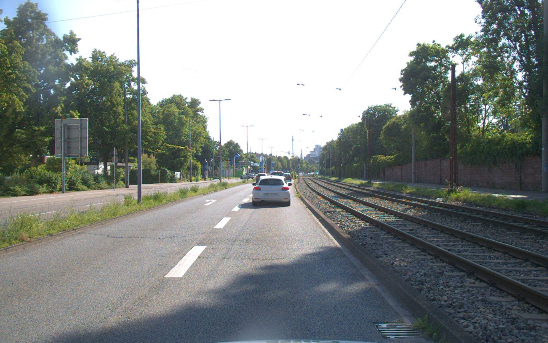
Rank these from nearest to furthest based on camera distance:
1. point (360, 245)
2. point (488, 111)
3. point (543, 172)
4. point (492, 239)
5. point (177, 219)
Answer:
point (360, 245) → point (492, 239) → point (177, 219) → point (543, 172) → point (488, 111)

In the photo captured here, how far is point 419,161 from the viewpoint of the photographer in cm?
5198

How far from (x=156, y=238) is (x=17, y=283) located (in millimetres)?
4637

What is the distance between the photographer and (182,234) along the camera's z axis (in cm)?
1176

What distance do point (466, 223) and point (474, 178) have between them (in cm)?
2449

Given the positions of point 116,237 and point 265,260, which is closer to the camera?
point 265,260

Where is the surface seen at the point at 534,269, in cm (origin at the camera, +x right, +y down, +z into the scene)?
(399, 149, 718)

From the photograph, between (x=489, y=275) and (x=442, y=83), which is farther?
(x=442, y=83)

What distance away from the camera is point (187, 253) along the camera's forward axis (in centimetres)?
888

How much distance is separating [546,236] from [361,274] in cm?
524

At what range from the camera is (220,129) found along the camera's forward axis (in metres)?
47.6

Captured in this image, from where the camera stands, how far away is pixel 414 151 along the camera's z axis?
166 ft

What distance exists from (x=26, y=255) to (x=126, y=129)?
4329cm

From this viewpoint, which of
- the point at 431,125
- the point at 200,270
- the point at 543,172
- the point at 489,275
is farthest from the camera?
the point at 431,125

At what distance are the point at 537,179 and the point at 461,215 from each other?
12955 mm

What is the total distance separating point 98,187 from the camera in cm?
4535

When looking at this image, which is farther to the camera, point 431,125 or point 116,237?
point 431,125

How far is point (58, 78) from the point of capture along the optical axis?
147 feet

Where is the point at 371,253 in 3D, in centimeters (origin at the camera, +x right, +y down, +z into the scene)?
(166, 144, 827)

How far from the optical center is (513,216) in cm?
1428

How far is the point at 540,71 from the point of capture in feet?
77.3

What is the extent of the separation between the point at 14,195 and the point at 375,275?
3135 cm

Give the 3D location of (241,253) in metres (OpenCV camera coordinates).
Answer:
(-0.72, 1.59, 9.03)
